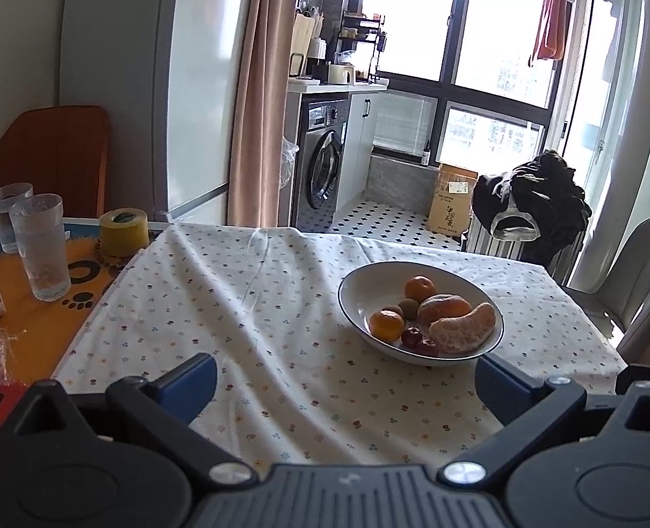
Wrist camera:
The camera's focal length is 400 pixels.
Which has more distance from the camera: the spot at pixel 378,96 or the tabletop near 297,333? Of the tabletop near 297,333 and the spot at pixel 378,96, the one with the larger depth is the spot at pixel 378,96.
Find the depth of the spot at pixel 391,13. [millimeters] The spot at pixel 391,13 has a depth from the camera of 2581 mm.
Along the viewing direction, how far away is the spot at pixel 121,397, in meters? The estimated depth of the spot at pixel 121,397 from the camera is 0.082 m.
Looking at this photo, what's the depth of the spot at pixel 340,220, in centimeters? The depth of the spot at pixel 340,220 is 266.1 cm.
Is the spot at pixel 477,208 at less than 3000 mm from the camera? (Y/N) Y
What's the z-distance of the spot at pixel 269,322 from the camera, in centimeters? From the viewpoint of this photo, the spot at pixel 269,322 is 46.8 cm away.
